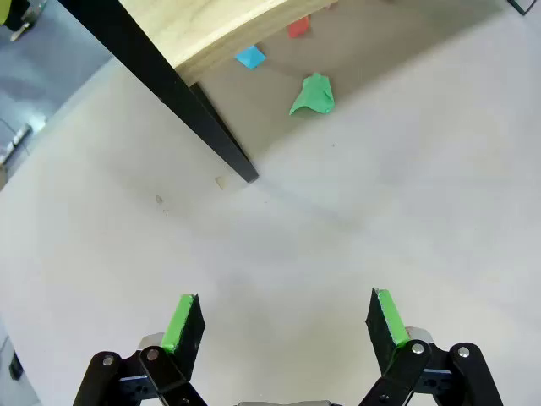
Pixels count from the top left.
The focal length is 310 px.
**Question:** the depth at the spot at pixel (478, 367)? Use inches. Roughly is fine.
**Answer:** roughly 3 inches

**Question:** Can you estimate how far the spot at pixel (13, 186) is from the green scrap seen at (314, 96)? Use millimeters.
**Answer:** roughly 389 millimeters

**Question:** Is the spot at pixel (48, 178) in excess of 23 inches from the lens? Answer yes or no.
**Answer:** no

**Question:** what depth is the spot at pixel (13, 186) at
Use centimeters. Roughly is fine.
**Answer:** roughly 30 centimeters

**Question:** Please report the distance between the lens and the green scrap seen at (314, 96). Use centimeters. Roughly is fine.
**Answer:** roughly 25 centimeters

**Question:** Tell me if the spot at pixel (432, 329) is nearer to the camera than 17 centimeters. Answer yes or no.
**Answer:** no

